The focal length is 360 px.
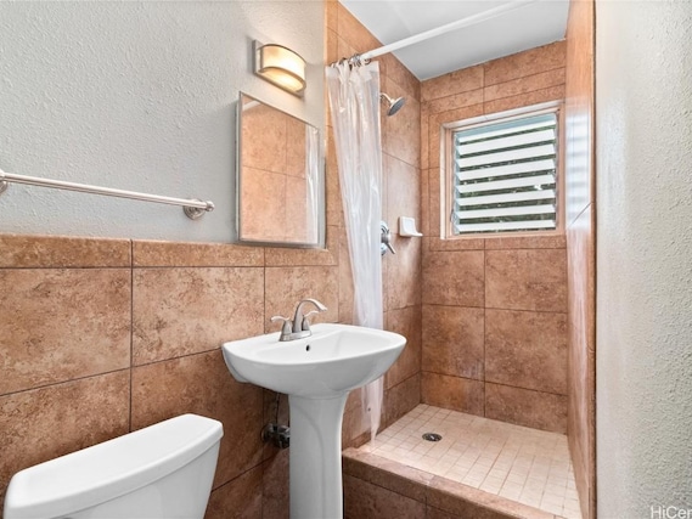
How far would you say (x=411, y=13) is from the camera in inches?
74.5

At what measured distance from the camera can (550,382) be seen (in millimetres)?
2069

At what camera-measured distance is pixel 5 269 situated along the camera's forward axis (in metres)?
0.80

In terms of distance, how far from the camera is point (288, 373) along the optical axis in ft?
3.28

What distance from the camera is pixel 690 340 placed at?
45 centimetres

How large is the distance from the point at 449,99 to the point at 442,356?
1792 millimetres

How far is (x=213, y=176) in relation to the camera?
4.17ft

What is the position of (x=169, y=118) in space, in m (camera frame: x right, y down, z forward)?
(-0.55, -0.44, 1.15)

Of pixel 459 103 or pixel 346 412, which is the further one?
pixel 459 103

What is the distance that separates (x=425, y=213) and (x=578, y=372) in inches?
55.5

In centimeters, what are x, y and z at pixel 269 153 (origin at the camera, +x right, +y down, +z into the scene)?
(-31, -43, 145)

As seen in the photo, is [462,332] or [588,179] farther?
[462,332]

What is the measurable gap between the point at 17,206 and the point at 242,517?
119 centimetres

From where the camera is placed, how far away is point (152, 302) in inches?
41.3

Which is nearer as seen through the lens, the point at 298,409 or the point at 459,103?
the point at 298,409

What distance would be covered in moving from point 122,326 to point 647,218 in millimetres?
1222

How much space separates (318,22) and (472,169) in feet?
4.51

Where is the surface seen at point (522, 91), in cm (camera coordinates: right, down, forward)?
(111, -105, 218)

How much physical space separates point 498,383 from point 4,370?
2.30 meters

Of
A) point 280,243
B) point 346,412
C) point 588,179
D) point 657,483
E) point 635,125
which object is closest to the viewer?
point 657,483

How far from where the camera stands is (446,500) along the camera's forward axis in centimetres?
136

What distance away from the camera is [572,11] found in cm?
164

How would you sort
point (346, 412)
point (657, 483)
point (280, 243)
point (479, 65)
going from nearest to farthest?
point (657, 483)
point (280, 243)
point (346, 412)
point (479, 65)
